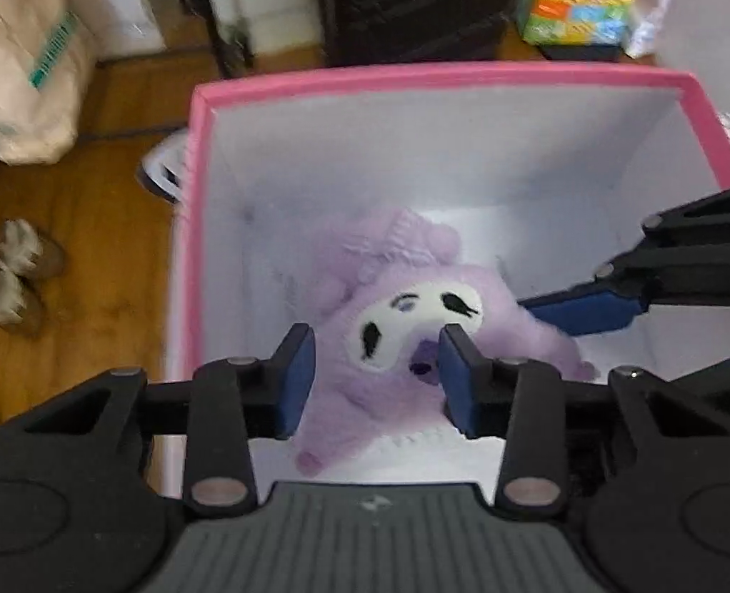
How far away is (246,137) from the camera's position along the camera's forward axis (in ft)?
0.66

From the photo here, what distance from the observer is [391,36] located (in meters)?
0.83

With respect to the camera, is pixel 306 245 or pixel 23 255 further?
pixel 23 255

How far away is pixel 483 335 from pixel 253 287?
120mm

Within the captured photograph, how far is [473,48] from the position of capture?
3.012ft

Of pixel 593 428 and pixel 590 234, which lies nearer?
pixel 593 428

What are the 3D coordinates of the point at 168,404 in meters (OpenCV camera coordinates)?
(-0.037, 0.022, 0.096)

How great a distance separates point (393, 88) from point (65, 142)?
0.89m

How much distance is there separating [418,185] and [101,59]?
1.09 metres

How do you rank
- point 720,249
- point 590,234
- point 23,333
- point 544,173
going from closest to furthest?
point 720,249 → point 544,173 → point 590,234 → point 23,333

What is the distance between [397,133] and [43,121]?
0.85 meters

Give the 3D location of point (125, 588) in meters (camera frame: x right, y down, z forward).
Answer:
(-0.024, 0.030, 0.044)

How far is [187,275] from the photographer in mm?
155

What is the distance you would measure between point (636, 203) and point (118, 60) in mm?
1138

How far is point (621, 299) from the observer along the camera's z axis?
0.16 m

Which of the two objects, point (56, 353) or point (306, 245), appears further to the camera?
point (56, 353)

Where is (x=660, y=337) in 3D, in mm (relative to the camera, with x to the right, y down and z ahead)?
(144, 25, 233)

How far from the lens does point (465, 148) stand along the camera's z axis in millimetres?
223

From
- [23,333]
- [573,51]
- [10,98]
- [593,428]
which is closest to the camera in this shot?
[593,428]

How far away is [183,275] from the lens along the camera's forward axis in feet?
0.50

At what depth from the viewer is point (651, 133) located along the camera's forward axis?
8.27 inches

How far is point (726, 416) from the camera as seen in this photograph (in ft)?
0.24

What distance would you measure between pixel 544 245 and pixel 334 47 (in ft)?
2.40
